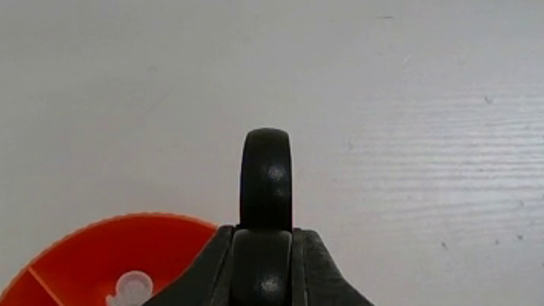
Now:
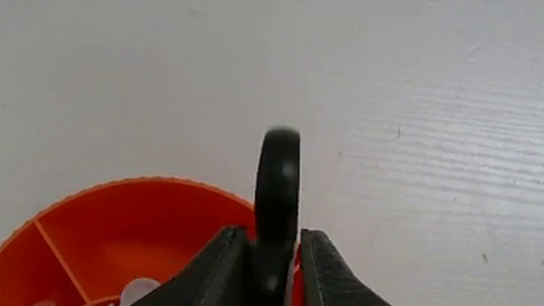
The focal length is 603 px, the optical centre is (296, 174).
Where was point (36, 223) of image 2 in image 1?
[29, 270]
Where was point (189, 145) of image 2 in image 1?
[163, 186]
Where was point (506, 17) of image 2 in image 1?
[430, 28]
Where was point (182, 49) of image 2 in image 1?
[145, 102]
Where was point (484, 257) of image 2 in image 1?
[443, 245]
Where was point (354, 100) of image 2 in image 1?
[305, 123]
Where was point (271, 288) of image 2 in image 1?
moved
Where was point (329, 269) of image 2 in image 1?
on the gripper
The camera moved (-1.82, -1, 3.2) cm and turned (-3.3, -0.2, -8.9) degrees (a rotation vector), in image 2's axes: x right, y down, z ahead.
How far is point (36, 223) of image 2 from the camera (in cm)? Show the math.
Match in image 1: (29, 270)
Lens distortion: small
Corrected for the turn = (29, 270) rotated by (3.3, 0.2, 8.9) degrees = (24, 193)
Shift in y = 193 - 223 = -30 px
Pixels from centre = 193 - 174 = 19 px
Depth = (focal length * move down - pixels from centre * move ahead) / shift = (603 * (-1) - 19 * 3.2) / (-30) = (-603 - 60.8) / (-30) = -663.8 / (-30) = 22.1 cm
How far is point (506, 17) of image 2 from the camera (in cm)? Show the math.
Match in image 1: (430, 28)
Lens distortion: small
Corrected for the turn = (430, 28) rotated by (3.3, 0.2, 8.9) degrees = (458, 14)
Shift in x = 458 - 506 = -48 px
Pixels from centre = 458 - 296 = 162 px
Depth = (focal length * move right - pixels from centre * move ahead) / shift = (603 * (-1.82) - 162 * 3.2) / (-48) = (-1097.46 - 518.4) / (-48) = -1615.86 / (-48) = 33.7 cm
